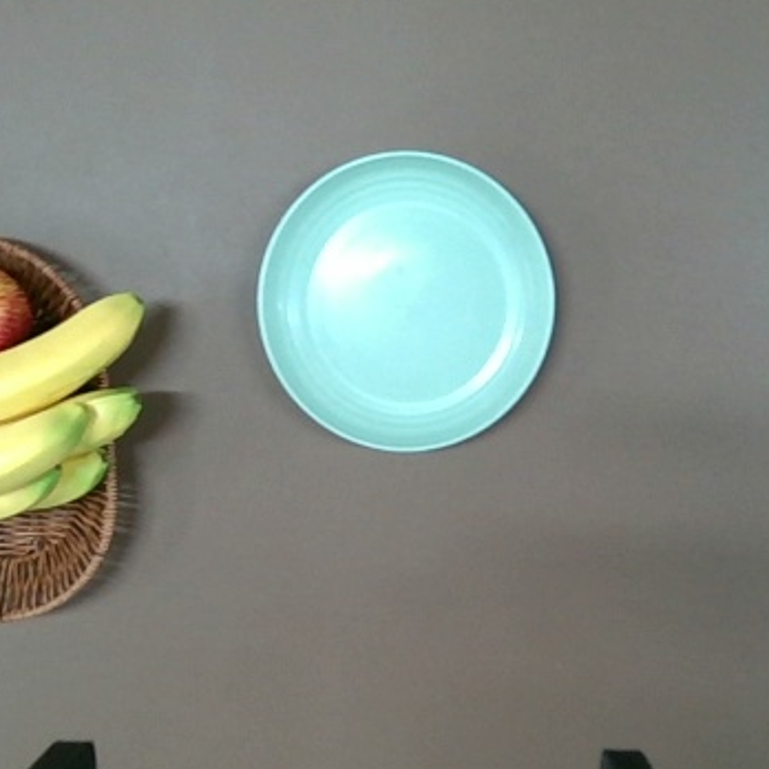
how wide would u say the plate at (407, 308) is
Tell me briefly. Somewhere near 7.8 in.
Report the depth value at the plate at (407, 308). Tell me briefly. Around 23.3 in.
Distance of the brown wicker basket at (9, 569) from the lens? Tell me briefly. 25.3 in from the camera.
